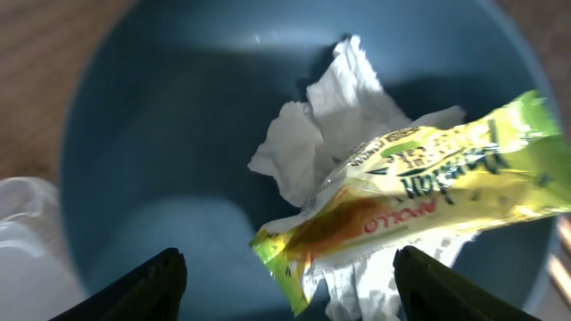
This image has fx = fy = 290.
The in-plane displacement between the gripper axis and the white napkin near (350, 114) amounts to 32 millimetres to the right and 29 millimetres up.
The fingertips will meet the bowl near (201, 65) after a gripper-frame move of 44 millimetres to the left, 51 millimetres up and 83 millimetres forward.
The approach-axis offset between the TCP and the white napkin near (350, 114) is 72 millimetres.
